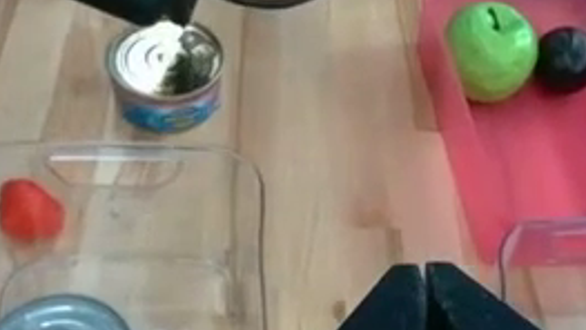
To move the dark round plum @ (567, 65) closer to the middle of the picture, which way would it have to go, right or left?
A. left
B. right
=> A
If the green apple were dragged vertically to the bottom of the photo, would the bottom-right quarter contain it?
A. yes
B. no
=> A
